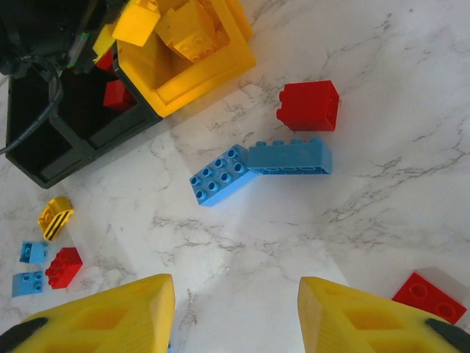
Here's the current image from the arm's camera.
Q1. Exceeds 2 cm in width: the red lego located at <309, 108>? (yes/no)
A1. yes

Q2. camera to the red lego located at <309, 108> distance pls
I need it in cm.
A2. 22.7 cm.

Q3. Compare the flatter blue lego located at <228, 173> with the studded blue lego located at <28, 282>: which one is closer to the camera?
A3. That would be the flatter blue lego.

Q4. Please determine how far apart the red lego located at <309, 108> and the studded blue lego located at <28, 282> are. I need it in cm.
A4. 45.7 cm

